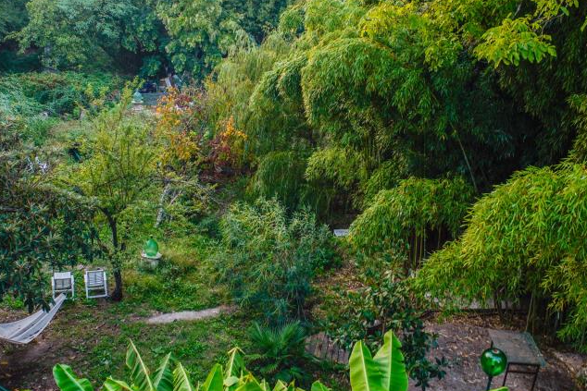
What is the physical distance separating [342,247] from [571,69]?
508cm

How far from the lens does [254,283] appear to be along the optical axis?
823 cm

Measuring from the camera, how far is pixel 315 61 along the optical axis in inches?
287

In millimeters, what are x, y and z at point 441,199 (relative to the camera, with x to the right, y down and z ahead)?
(2043, 57, 6865)

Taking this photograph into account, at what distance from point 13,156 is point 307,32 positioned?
6.37m

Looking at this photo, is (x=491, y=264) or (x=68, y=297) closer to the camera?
(x=491, y=264)

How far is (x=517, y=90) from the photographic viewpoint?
6555 mm

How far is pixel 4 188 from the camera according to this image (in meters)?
5.56

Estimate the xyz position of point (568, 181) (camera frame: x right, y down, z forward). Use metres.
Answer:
(2.53, -0.12, 4.64)

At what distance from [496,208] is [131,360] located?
386 centimetres

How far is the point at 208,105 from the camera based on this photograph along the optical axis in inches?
567

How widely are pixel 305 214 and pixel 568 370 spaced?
480 centimetres

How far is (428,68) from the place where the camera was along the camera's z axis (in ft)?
21.8

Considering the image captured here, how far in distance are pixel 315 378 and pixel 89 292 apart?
4833 mm

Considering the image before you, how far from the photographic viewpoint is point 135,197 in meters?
8.61

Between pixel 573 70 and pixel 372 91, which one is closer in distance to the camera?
pixel 573 70

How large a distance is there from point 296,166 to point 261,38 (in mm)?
15515

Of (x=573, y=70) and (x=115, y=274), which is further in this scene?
(x=115, y=274)

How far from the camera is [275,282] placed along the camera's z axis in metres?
8.01

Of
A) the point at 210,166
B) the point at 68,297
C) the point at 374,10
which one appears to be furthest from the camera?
the point at 210,166

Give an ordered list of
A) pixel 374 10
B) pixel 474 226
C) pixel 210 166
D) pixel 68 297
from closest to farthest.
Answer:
pixel 474 226
pixel 374 10
pixel 68 297
pixel 210 166

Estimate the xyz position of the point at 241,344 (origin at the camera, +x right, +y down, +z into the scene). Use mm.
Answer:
(-840, 2379, 7571)

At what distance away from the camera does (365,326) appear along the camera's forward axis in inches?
231
